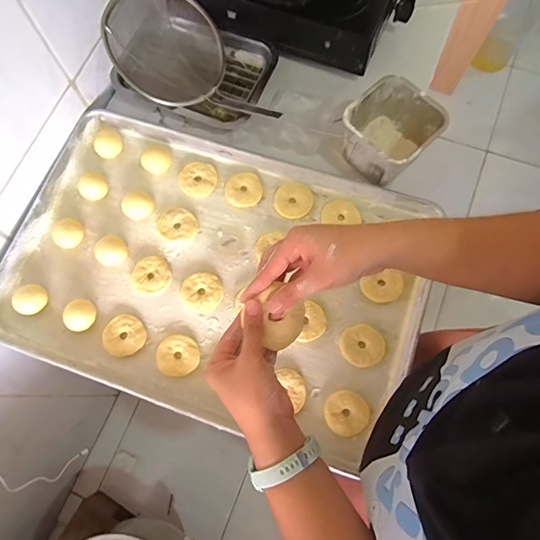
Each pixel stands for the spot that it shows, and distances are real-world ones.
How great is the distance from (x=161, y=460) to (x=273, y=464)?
1004 millimetres

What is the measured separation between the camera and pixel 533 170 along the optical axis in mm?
1420

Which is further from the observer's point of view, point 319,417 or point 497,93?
point 497,93

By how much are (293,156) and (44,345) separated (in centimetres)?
48.1

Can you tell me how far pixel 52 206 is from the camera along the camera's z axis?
611 millimetres

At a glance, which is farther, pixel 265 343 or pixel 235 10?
pixel 235 10

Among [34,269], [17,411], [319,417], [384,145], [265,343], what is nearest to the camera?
[265,343]

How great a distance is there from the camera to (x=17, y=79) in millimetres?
514

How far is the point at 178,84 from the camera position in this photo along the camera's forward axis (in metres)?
0.665

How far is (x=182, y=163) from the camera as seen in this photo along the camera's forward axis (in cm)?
66.0

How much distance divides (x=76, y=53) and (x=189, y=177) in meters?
0.244

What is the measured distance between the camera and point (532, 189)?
57.72 inches

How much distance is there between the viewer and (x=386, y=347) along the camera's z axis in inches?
21.34

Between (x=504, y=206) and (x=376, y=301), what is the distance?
128.4 centimetres

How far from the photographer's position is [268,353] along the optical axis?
0.387 metres

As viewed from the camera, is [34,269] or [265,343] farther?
[34,269]

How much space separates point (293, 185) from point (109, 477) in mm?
1034

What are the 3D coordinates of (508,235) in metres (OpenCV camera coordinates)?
(0.198, -0.028, 0.333)

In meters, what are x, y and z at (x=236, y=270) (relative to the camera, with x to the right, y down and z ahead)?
(-0.051, 0.001, 0.586)

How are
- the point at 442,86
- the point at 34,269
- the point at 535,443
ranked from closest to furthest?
the point at 535,443 → the point at 34,269 → the point at 442,86

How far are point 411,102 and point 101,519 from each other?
116.6 cm

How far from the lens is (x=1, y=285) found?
559 mm

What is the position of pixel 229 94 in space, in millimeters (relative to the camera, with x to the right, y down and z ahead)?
(-70, -293, 670)
